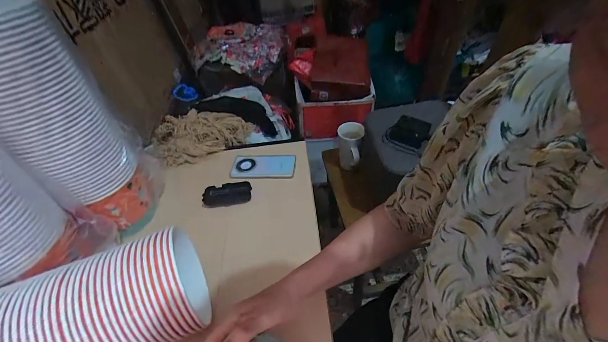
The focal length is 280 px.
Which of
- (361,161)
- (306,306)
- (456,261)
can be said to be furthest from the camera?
(361,161)

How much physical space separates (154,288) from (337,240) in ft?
0.973

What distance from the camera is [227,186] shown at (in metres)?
0.660

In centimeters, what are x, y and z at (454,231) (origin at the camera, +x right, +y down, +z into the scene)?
(15.3, 6.2, 28.9)

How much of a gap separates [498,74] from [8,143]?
617mm

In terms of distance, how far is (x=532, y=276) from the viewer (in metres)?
0.216

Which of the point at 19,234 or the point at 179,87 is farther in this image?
the point at 179,87

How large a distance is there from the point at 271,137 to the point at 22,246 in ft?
2.447

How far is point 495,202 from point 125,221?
0.636 meters

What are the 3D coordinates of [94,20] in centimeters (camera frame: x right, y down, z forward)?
(-69.9, -50.2, 94.5)

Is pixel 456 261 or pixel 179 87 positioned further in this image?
pixel 179 87

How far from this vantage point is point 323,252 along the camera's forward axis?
1.426 ft

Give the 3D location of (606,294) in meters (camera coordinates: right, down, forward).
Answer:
(0.187, 0.077, 0.176)

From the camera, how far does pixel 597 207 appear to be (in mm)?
183

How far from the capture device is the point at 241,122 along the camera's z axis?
84.1 cm

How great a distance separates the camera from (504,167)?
25.6 centimetres

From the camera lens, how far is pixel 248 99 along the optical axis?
1.112 meters

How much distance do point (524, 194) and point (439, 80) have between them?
1392 millimetres

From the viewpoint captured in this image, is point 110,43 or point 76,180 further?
point 110,43

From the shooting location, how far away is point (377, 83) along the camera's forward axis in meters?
1.404

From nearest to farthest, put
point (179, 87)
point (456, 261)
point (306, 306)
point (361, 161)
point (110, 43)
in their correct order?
point (456, 261) < point (306, 306) < point (361, 161) < point (110, 43) < point (179, 87)

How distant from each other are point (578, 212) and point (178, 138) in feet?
2.545

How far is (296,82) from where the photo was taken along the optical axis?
132.3 cm
